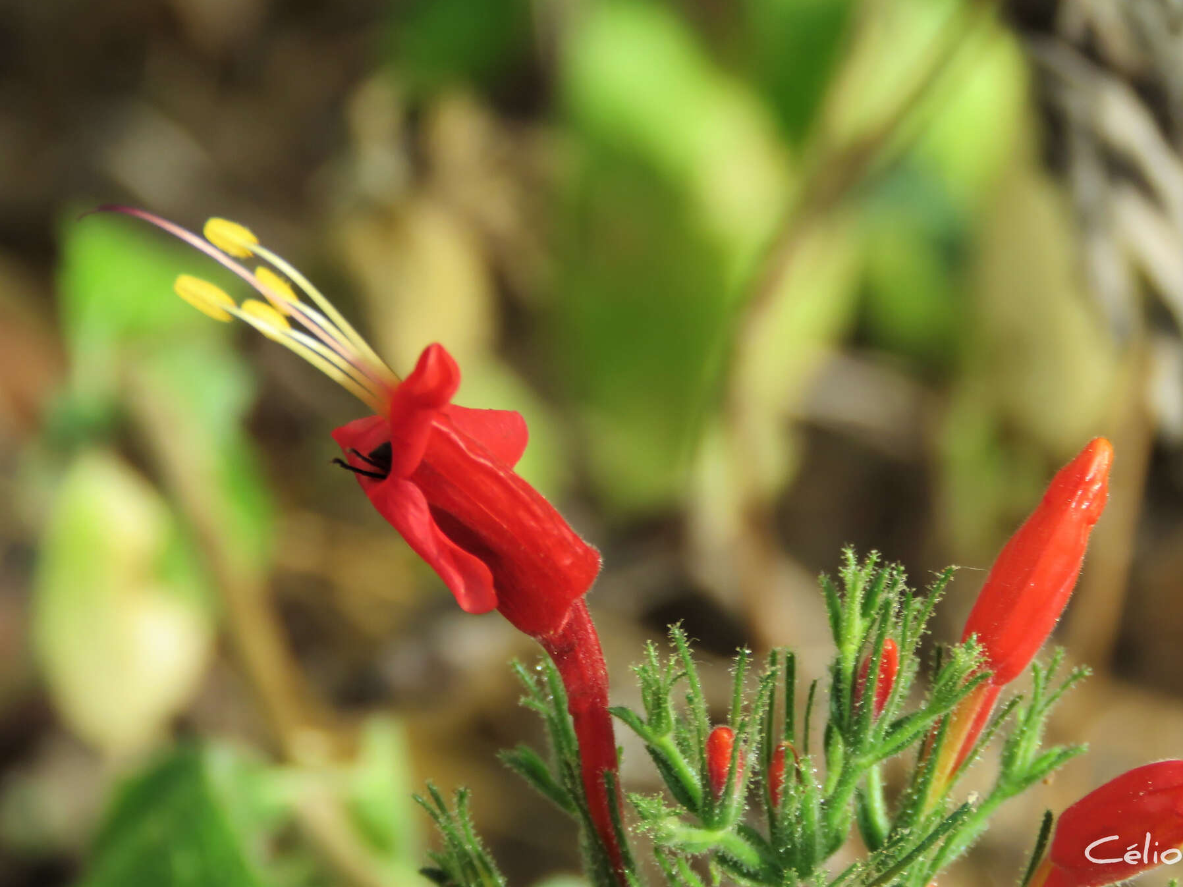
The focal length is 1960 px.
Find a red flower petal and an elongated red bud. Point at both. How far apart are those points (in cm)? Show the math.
Red flower petal: at (432, 542), depth ≈ 10.7 cm
Elongated red bud: at (1027, 592), depth ≈ 11.4 cm
Offset in the image plane ≈ 3.4 cm
Depth offset = 11.4 - 10.7 = 0.7 cm
Straight-line distance = sqrt(offset in the image plane^2 + depth offset^2) = sqrt(3.4^2 + 0.7^2) = 3.5 cm
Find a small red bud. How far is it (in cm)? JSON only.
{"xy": [880, 677], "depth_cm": 11.5}
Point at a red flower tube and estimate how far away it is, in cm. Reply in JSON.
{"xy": [440, 483], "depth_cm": 11.0}
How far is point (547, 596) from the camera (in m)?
0.113
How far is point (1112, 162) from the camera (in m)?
0.161
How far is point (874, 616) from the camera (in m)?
0.109
